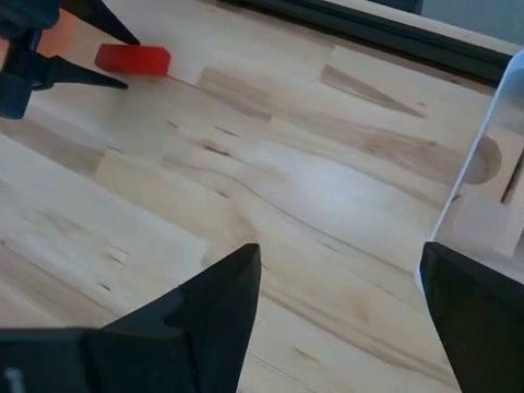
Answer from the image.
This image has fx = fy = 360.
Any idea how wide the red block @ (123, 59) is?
28 millimeters
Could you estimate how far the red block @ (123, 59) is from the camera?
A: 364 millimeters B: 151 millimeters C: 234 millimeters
A
